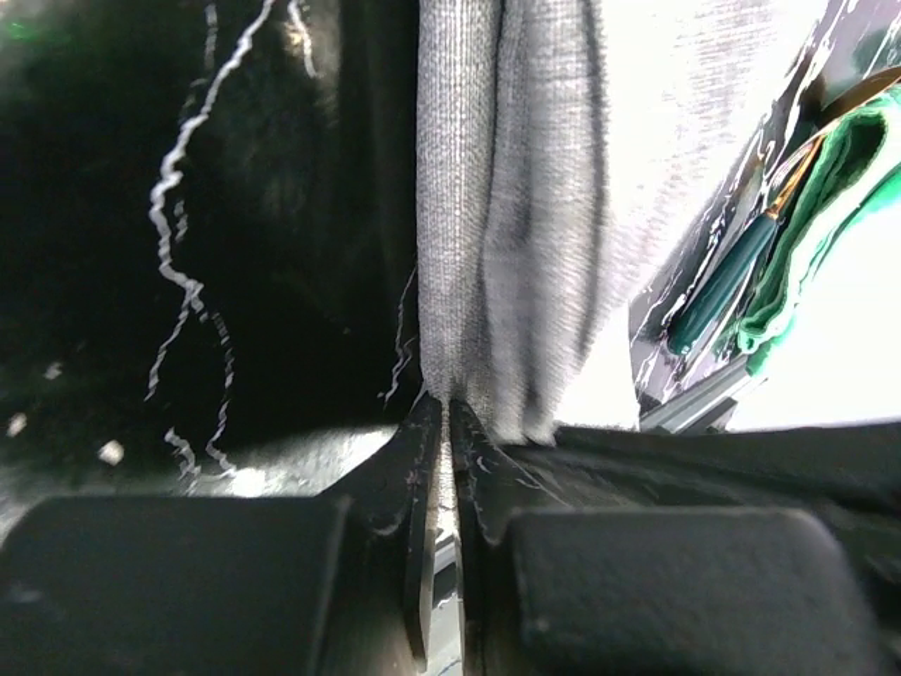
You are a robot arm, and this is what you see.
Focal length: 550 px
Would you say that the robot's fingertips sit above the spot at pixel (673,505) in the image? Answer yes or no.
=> yes
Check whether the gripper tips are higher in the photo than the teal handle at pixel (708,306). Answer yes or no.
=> no
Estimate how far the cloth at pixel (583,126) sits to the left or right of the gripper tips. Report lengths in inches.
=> right 1.0 in
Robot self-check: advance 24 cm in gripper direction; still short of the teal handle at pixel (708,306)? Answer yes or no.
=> no
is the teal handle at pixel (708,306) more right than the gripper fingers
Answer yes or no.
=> yes
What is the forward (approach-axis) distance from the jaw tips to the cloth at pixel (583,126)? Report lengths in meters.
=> 0.017 m
